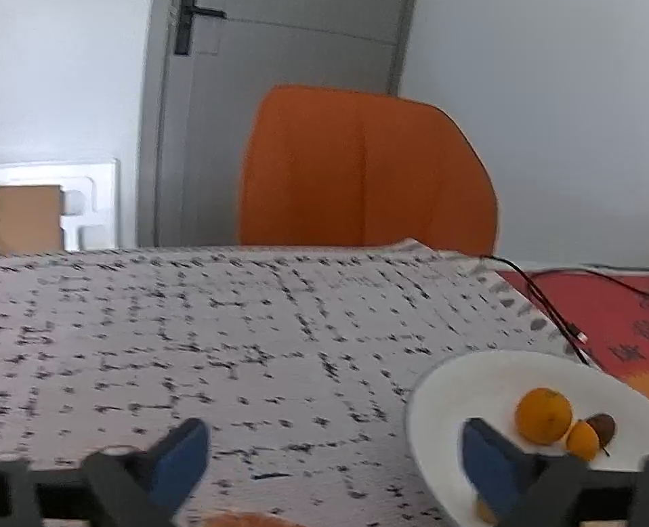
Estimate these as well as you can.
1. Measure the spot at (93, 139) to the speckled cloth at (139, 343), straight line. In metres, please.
1.384 metres
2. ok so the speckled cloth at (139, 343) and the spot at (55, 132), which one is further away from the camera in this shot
The spot at (55, 132)
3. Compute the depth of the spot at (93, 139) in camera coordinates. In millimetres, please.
1484 millimetres
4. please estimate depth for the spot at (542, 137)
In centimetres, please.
110.4 centimetres
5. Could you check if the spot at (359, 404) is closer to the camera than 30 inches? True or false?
True
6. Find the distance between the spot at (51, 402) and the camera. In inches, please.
10.4 inches
